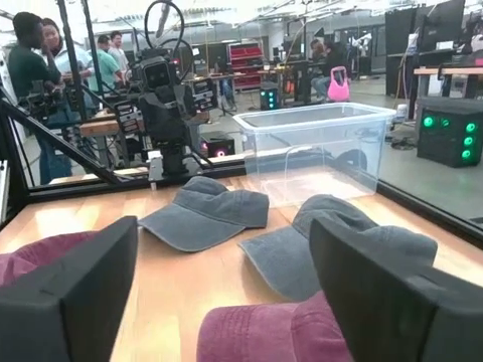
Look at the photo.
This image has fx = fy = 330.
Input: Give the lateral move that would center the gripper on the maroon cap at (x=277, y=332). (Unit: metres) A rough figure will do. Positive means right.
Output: +0.05
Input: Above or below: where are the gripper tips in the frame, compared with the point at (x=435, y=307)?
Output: above
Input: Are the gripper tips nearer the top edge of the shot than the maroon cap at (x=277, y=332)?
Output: yes
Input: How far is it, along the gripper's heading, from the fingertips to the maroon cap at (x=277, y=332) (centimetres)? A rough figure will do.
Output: 11
